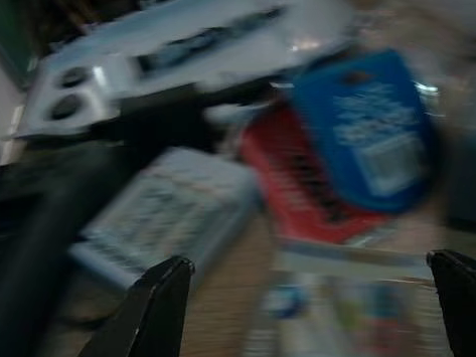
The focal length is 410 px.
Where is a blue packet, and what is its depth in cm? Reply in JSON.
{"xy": [367, 123], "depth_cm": 19.7}
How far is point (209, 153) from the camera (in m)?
0.25
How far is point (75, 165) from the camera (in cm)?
22.0
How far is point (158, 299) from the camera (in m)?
0.08
